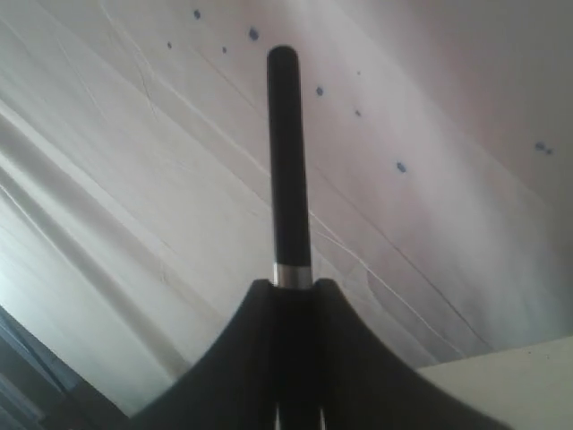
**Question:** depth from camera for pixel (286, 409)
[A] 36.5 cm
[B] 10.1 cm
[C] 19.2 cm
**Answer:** [B]

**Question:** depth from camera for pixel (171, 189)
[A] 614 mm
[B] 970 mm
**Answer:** [A]

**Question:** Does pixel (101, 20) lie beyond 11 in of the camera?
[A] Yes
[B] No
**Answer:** [A]

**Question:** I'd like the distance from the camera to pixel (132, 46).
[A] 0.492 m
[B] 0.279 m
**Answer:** [A]

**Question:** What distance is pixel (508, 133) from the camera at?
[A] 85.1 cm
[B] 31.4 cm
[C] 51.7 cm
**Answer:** [B]

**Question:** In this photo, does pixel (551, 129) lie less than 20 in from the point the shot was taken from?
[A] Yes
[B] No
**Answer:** [A]

